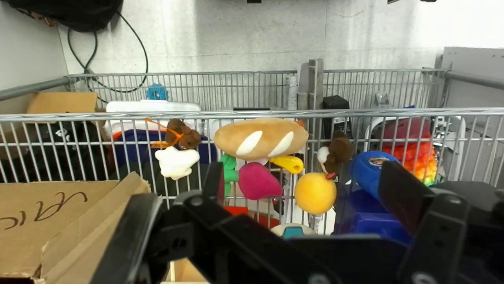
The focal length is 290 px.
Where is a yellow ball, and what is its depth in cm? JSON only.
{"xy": [315, 187], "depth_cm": 44.4}
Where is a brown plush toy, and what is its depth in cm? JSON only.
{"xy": [335, 153], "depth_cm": 43.5}
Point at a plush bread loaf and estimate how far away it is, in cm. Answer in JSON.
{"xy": [258, 138], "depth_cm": 41.2}
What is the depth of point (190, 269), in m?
0.51
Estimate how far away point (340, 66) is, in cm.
113.7
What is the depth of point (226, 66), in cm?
113.6
